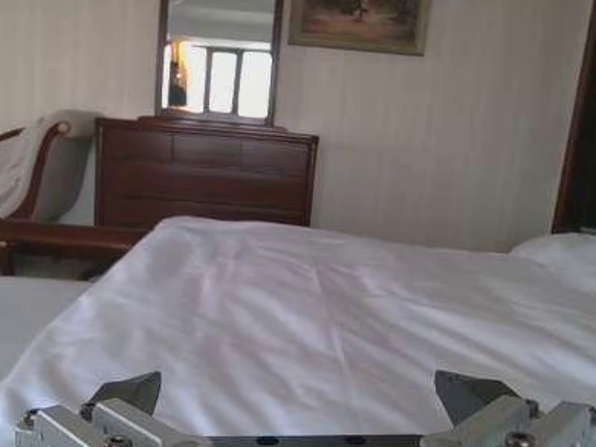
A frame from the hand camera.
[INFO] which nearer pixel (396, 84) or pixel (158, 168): pixel (158, 168)
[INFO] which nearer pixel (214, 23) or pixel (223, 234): pixel (223, 234)
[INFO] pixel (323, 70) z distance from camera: 3.57 metres
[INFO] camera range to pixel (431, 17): 3.57 metres
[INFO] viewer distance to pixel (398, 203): 3.73 metres
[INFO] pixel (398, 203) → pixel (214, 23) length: 1.51 metres
